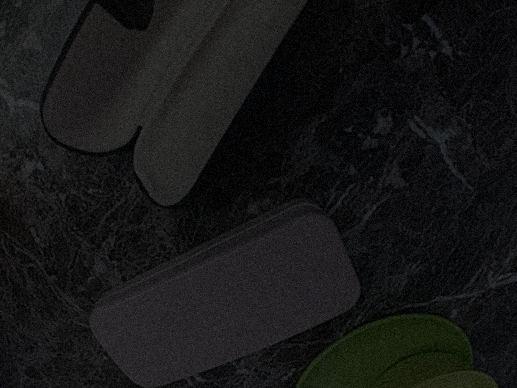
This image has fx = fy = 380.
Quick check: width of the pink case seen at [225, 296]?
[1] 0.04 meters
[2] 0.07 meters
2
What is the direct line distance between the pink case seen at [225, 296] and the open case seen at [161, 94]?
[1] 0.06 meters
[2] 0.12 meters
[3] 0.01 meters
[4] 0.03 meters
2
